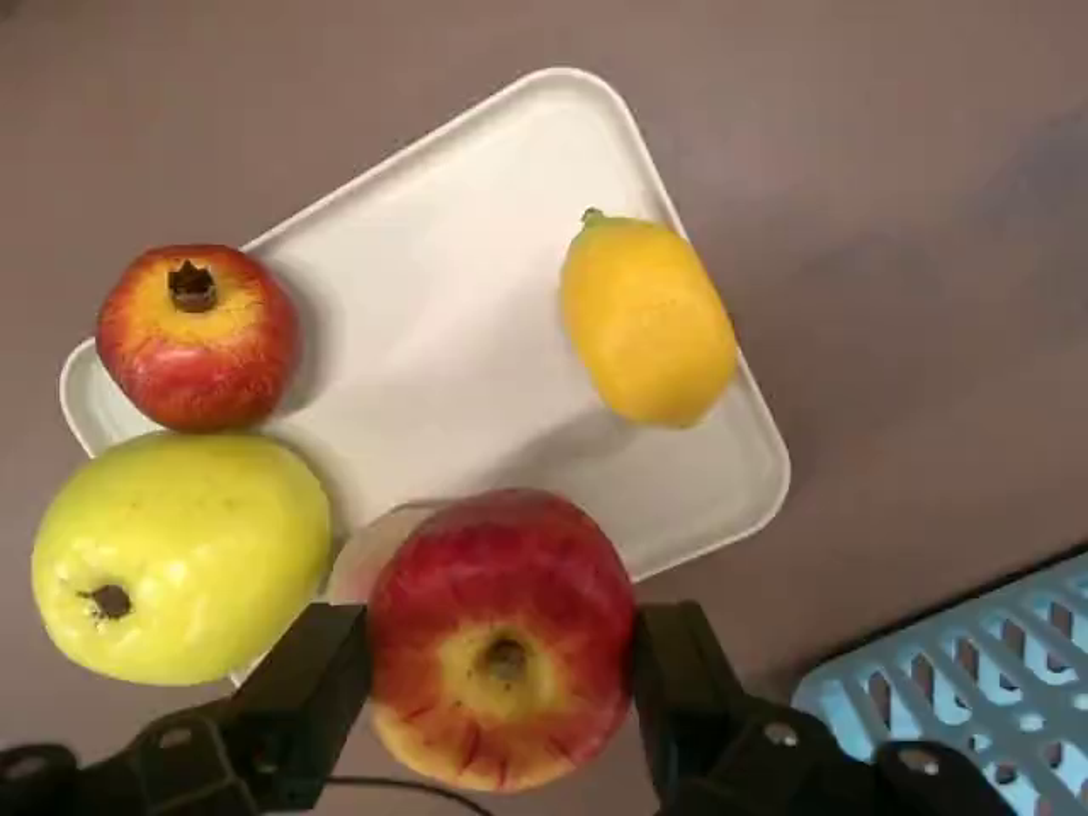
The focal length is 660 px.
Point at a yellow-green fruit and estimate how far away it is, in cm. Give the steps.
Location: (182, 556)
Edges: (182, 434), (182, 685)
Size in the image = 685 - 434 = 251 px
Actual size ~ 10.1 cm
Depth = focal length * actual size / size in the image = 660 * 10.1 / 251 = 26.6 cm
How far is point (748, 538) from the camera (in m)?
0.309
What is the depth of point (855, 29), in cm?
26.0
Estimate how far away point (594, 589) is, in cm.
13.3
